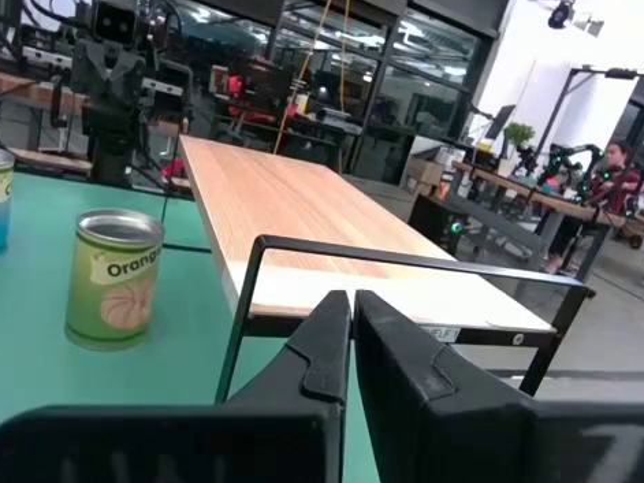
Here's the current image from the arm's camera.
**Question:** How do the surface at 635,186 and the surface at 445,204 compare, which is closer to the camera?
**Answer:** surface at 635,186

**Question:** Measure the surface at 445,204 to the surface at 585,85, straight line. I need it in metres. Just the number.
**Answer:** 2.16

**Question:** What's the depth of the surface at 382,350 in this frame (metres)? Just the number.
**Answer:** 0.08

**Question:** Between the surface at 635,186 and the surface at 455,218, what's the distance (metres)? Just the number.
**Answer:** 1.33

